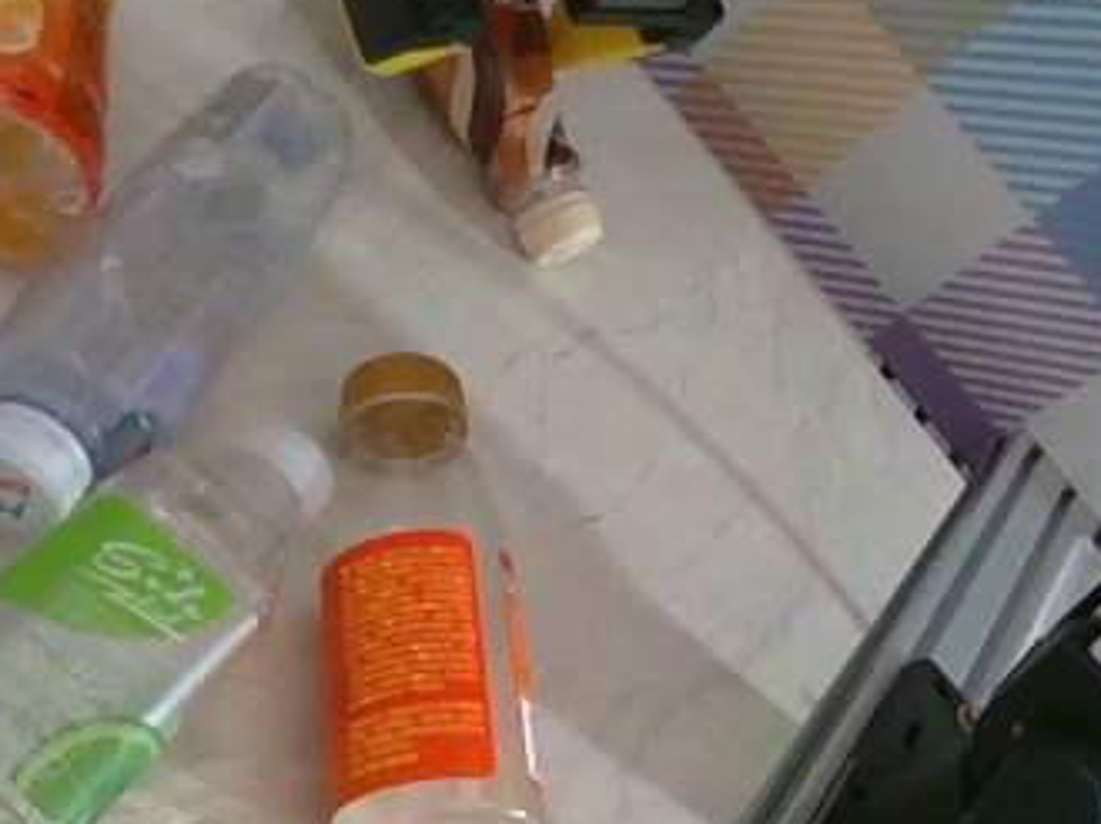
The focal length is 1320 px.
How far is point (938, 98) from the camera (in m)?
0.664
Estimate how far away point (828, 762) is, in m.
0.515
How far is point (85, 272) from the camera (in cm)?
35.6
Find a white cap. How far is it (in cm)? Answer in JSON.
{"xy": [21, 473], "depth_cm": 32.4}
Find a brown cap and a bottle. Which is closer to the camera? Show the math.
Brown cap: pixel (399, 400), depth: about 40.7 cm
Bottle: pixel (88, 380), depth: about 33.8 cm
Compare the depths: 33.8 < 40.7
Closer: bottle
